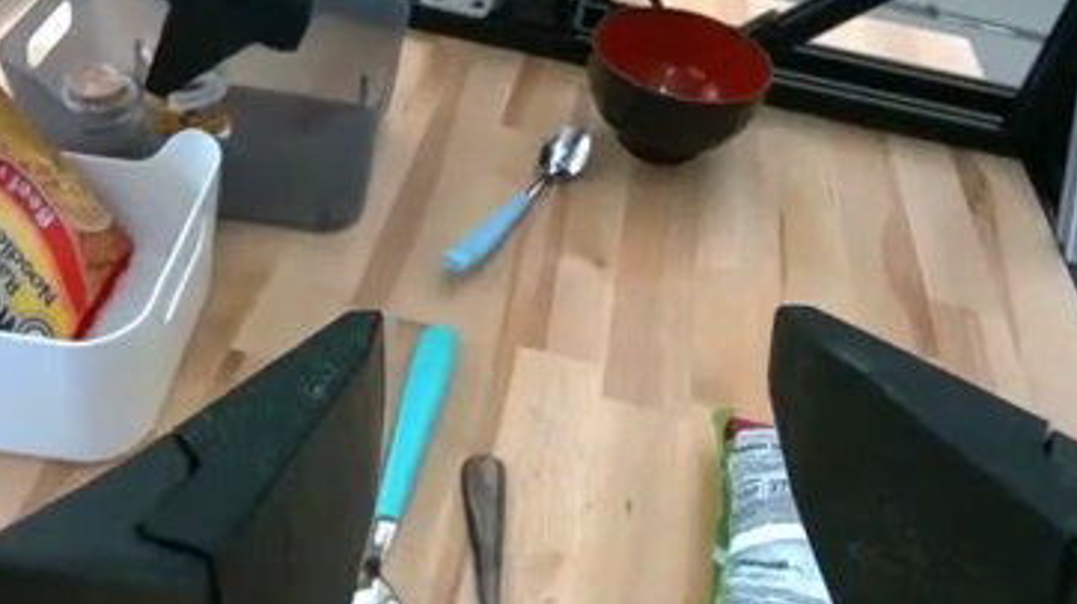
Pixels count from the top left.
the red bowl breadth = 11.0 cm
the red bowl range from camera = 56.5 cm
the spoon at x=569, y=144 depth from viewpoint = 60.0 cm
